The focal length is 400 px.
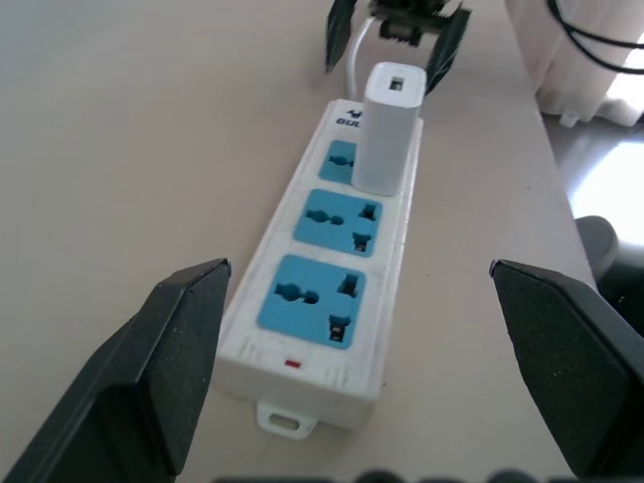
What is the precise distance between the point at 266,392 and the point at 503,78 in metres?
0.326

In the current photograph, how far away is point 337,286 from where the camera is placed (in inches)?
5.59

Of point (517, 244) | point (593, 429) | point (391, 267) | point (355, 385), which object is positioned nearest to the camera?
point (593, 429)

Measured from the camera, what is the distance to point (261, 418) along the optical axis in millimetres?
139

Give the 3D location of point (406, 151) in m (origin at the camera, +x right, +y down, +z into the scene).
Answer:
(0.035, -0.037, 0.160)

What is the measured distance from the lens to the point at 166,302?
0.072m

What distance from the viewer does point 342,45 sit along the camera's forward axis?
0.291m

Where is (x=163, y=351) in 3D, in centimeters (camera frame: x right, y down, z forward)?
(-2.5, 1.8, 6.4)

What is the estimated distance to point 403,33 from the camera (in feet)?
0.949

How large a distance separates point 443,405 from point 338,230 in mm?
75

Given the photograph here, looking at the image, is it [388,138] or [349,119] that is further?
[349,119]

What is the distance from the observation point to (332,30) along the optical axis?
27.5 cm

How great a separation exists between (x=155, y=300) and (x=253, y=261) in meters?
0.075

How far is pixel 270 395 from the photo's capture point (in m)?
0.133

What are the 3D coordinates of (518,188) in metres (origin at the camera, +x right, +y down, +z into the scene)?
(0.118, -0.032, 0.233)

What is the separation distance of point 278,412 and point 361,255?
0.212 ft

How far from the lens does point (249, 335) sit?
12.7cm

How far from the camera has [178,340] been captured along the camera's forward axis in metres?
0.069

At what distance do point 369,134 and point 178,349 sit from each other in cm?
11.7

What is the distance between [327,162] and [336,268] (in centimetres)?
6.5

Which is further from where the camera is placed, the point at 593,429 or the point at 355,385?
the point at 355,385

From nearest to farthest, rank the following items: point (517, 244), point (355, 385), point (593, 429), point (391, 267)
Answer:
point (593, 429) → point (355, 385) → point (391, 267) → point (517, 244)

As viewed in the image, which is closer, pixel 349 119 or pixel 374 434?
pixel 374 434
